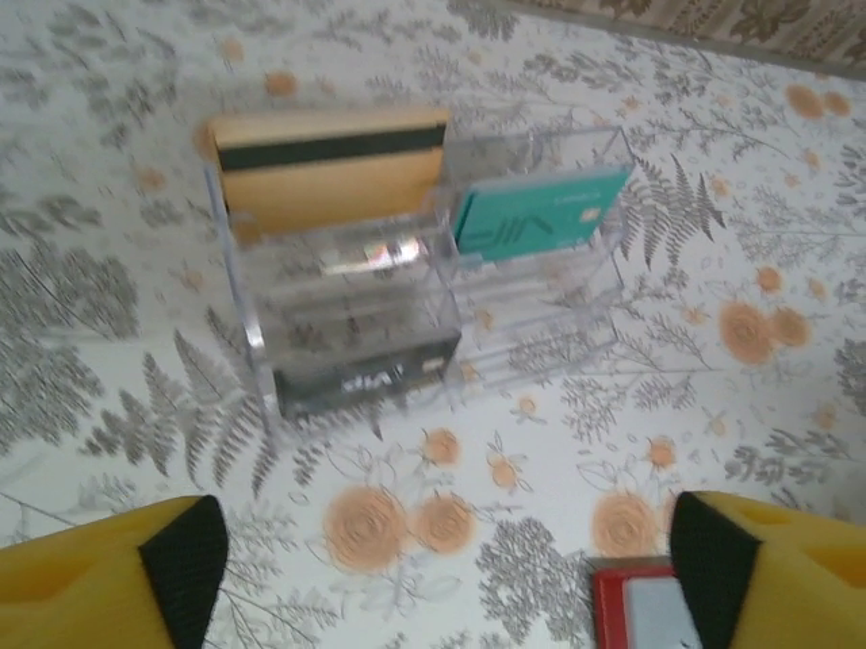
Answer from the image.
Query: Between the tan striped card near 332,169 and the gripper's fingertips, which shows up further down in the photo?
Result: the gripper's fingertips
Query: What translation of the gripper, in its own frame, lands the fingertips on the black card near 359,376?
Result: 3.9 cm to the left, 5.9 cm down, 14.4 cm forward
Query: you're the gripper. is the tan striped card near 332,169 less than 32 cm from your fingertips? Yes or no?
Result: yes
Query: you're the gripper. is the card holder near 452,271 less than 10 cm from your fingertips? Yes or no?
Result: no
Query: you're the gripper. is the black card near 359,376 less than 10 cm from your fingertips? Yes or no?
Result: no
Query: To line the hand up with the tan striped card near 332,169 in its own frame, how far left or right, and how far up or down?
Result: 4.4 cm to the left, 3.6 cm up
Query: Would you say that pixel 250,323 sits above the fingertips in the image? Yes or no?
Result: yes
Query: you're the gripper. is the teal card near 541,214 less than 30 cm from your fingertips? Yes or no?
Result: yes
